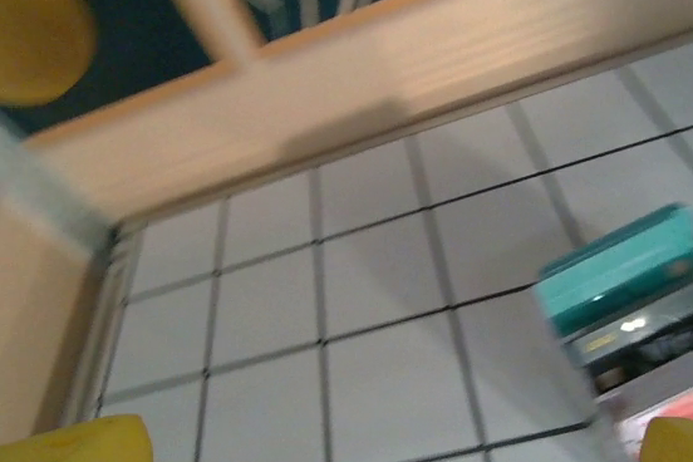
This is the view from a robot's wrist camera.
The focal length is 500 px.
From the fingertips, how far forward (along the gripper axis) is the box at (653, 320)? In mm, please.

142

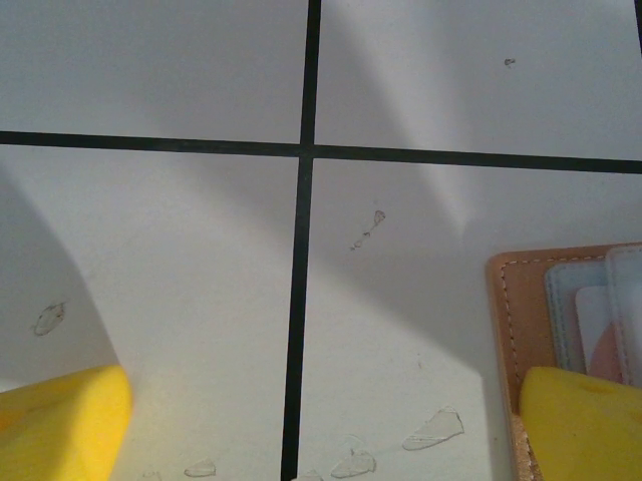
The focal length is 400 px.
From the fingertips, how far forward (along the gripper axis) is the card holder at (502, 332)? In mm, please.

9

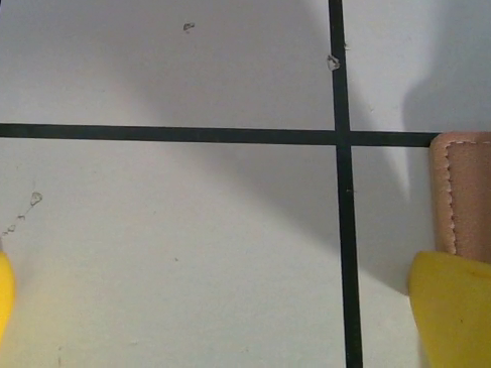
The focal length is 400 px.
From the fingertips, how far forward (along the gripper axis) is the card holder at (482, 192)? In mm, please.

11

